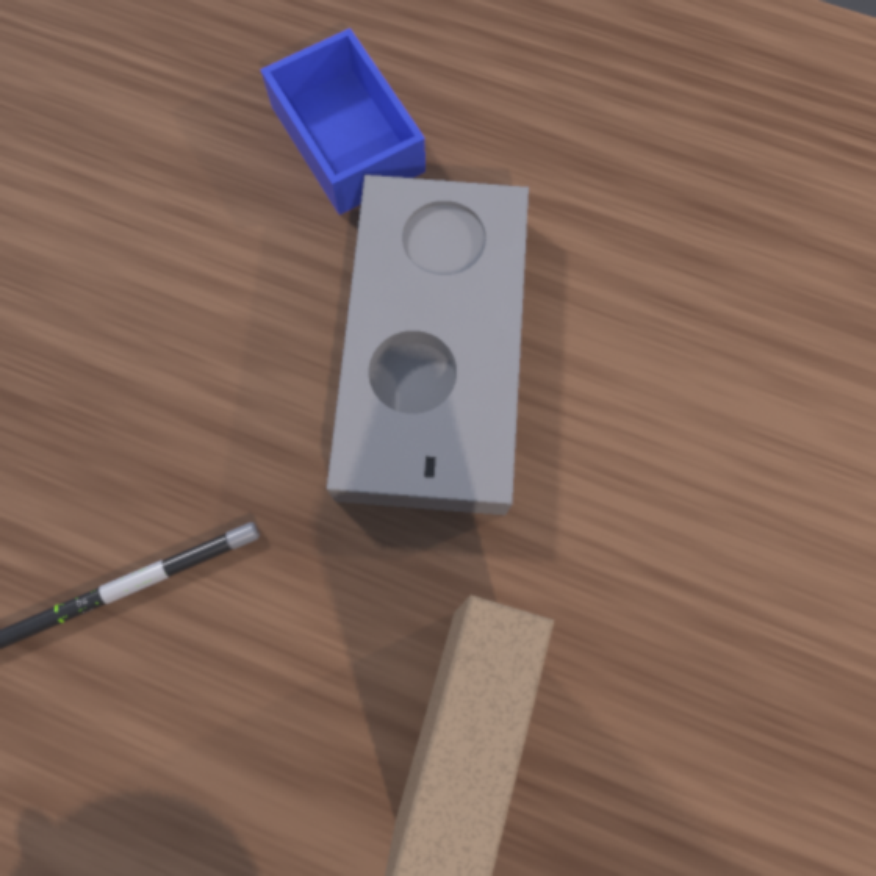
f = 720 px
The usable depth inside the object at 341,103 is 22 mm.
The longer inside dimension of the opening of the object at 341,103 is 64 mm.
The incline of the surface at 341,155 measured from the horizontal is 0°.
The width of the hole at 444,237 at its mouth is 36 mm.
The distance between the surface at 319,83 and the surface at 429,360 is 161 mm.
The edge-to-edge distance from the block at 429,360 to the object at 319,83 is 4 mm.
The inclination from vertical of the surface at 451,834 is 90°.
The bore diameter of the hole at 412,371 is 36 mm.
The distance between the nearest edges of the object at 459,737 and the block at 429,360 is 42 mm.
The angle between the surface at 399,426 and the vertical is 90°.
